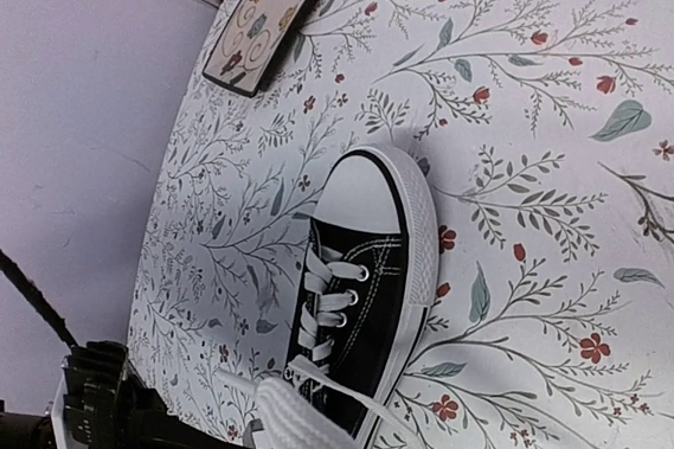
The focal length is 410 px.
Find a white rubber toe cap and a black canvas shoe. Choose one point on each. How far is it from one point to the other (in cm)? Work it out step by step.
White rubber toe cap: pixel (357, 200), depth ~ 22.5 cm
Black canvas shoe: pixel (372, 254), depth ~ 21.8 cm
Difference across the image ~ 3.2 cm
Depth difference = 22.5 - 21.8 = 0.7 cm
Total distance = sqrt(difference across the image**2 + depth difference**2) = sqrt(3.2**2 + 0.7**2) = 3.3 cm
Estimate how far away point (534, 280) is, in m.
0.194
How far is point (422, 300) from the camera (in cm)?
21.8
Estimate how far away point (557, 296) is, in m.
0.185
